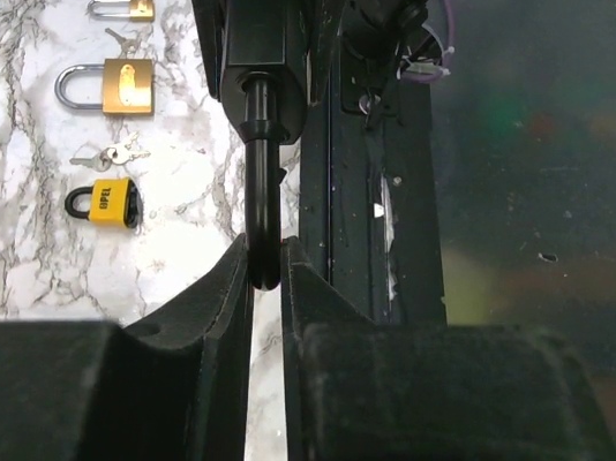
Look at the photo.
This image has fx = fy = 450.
Operator: How far is the brass lock at (127, 77) located from the black-and-yellow lock at (114, 196)?
Robot: Approximately 140 millimetres.
